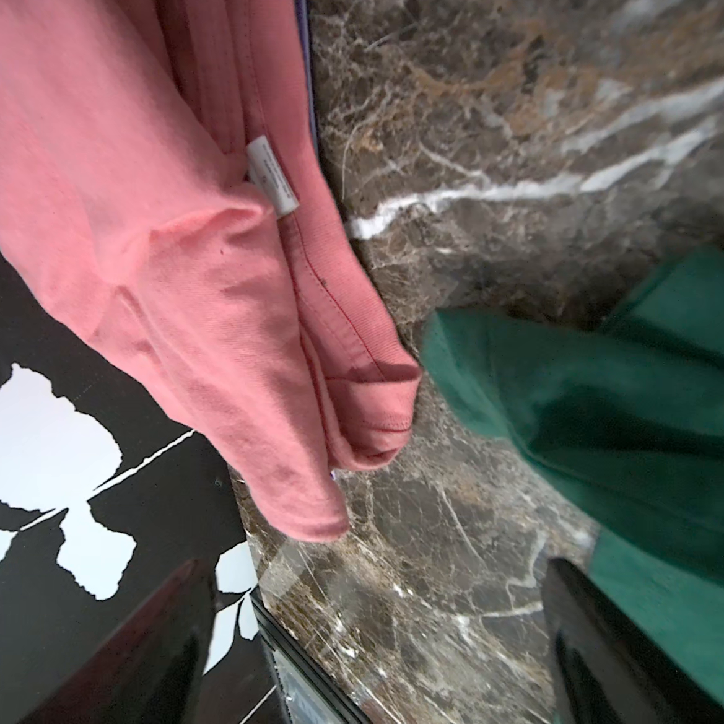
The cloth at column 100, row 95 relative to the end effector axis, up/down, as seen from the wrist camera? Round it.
Up by 9cm
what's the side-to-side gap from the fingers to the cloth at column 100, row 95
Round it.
Left by 7cm
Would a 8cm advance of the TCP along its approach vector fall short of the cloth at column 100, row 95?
No
